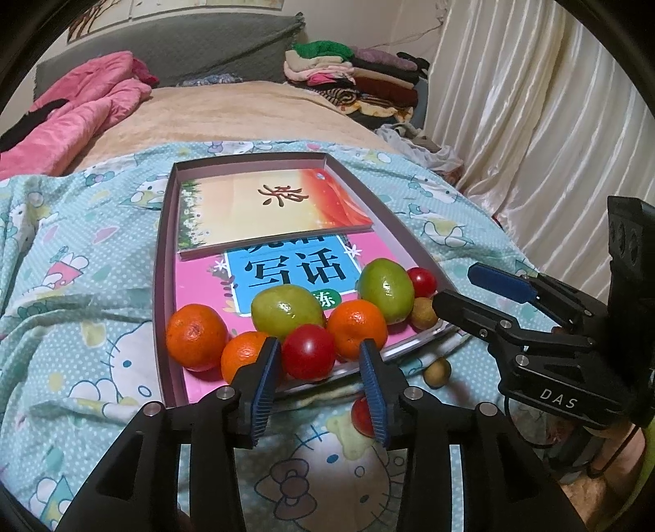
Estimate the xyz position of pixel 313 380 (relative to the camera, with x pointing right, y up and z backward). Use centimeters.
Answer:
(-0.5, -5.2, -12.4)

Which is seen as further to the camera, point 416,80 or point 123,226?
point 416,80

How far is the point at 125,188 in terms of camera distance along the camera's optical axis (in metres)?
0.247

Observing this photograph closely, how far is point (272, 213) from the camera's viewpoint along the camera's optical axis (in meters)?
0.252

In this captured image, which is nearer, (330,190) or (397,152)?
(330,190)

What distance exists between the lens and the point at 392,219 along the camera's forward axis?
26.0cm

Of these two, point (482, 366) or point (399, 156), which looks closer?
point (482, 366)

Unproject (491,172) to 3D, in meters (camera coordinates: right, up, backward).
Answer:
(0.932, 0.596, -1.081)

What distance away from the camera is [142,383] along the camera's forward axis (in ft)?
0.413

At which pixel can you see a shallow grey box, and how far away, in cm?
(161, 261), 16.8 cm

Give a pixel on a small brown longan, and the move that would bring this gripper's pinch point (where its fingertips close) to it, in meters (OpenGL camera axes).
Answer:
[421, 312], offset (0.077, 0.010, -0.053)

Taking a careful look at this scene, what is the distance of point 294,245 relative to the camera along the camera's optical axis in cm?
23.6

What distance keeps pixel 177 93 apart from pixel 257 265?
4.285 feet

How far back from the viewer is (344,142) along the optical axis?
52.0 cm

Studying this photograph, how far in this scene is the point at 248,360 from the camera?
0.123m

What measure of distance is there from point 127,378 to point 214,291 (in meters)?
0.097

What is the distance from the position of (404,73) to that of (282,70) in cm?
87.6

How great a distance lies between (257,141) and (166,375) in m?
0.415

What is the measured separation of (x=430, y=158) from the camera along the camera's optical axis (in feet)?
3.692
